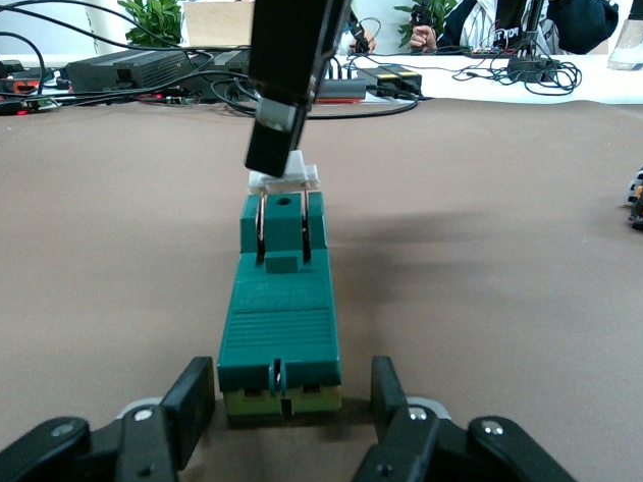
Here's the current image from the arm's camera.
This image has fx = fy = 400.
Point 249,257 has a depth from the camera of 190 mm.
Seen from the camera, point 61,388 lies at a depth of 162 mm.
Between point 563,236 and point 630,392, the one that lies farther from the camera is point 563,236.
